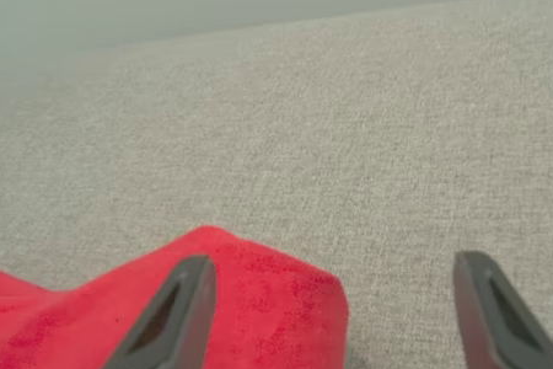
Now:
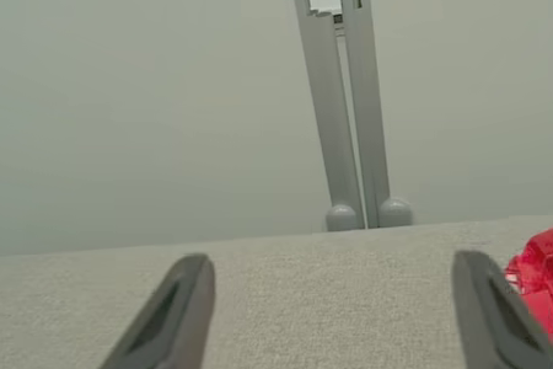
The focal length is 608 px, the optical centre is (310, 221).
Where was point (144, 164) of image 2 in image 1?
out of view
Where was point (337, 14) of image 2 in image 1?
out of view
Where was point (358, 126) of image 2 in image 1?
out of view
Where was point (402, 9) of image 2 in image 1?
out of view
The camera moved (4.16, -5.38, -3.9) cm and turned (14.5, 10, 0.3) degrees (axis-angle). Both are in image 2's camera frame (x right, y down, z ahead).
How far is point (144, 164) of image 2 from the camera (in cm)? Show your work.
Match in image 1: out of view, so can't triangulate
Depth ≈ 75.2 cm
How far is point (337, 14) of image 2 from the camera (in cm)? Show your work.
Match in image 1: out of view, so can't triangulate
Depth ≈ 64.4 cm
